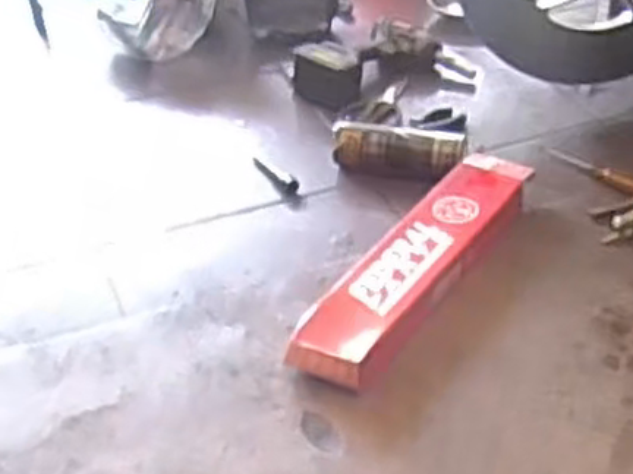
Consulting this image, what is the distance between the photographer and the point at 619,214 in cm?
146.9

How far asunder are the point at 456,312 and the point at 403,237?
0.458 ft

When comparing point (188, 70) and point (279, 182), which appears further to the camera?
point (188, 70)

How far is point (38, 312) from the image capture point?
140.6 centimetres

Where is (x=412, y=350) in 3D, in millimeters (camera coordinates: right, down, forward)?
(115, 136, 1236)

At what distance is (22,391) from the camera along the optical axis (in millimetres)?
1257

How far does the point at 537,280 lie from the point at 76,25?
138.2 cm

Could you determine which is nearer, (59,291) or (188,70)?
(59,291)

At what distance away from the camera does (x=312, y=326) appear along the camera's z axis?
1.242 m

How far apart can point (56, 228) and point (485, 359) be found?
72.2 centimetres

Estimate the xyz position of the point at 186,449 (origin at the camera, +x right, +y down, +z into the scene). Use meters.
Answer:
(-0.142, 0.236, 1.165)

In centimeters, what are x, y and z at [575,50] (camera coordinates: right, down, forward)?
(43.3, -31.3, 172.7)

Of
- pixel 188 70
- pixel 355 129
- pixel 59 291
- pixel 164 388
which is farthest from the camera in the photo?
pixel 188 70

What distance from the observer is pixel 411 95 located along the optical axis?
1869 mm

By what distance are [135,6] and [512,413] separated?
49.42 inches

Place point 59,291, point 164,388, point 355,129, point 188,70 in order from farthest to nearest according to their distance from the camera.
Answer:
1. point 188,70
2. point 355,129
3. point 59,291
4. point 164,388

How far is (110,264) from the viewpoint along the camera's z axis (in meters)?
1.496

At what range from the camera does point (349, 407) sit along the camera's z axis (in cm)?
118.8

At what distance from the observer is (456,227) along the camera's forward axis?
1390mm

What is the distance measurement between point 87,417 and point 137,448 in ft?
0.270

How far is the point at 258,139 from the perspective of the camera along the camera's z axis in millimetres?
1772

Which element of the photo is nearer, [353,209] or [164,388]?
[164,388]

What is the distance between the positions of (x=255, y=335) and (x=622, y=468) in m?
0.479
